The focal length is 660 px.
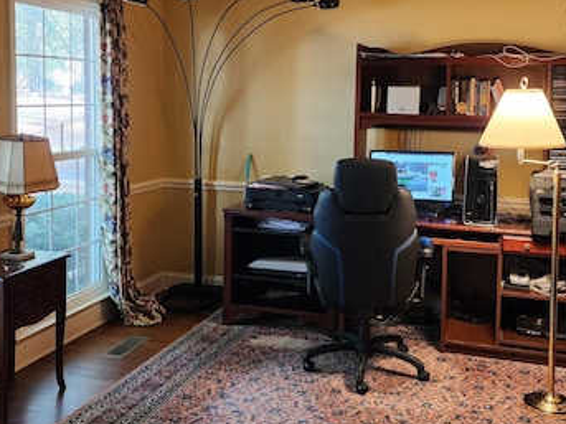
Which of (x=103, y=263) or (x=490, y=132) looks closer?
(x=490, y=132)

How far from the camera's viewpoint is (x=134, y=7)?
4.28m

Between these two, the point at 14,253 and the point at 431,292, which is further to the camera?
the point at 431,292

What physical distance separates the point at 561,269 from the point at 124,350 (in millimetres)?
2558

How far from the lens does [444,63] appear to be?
3.78 metres

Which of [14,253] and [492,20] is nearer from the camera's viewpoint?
[14,253]

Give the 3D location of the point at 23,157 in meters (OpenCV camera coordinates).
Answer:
(-1.16, -0.25, 2.95)

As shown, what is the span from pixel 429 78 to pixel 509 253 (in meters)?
1.22

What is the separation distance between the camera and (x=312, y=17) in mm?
4307

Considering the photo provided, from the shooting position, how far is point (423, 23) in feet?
13.4

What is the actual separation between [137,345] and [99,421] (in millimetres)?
917

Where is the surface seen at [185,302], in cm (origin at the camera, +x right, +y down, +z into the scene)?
(-65, 60, 450)

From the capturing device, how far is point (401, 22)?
13.5ft

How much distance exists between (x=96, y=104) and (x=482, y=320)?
105 inches

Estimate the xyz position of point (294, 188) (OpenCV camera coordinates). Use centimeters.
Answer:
(7, -14, 395)

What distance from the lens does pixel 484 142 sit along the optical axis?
2898 millimetres

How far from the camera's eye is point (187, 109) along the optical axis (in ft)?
15.5

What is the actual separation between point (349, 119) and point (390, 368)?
5.42 feet

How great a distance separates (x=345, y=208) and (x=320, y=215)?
0.14 metres

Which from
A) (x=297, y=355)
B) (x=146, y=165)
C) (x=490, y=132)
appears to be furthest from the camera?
(x=146, y=165)

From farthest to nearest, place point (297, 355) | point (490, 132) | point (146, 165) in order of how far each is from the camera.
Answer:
point (146, 165) → point (297, 355) → point (490, 132)

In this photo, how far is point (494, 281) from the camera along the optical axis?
160 inches

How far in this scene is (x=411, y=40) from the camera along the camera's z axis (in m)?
4.12
